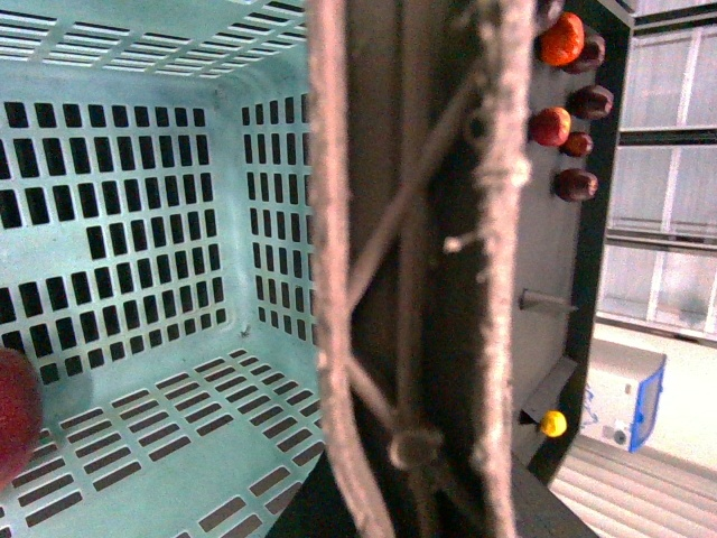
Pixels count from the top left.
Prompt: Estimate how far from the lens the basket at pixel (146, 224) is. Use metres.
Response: 0.301 m

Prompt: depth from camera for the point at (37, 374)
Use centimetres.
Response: 26.6 cm

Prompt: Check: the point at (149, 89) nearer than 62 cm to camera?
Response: yes

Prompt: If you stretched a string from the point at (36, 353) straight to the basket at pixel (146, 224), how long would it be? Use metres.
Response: 0.102 m

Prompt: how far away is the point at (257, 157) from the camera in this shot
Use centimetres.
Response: 30.8 cm

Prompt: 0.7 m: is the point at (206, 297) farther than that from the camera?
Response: no

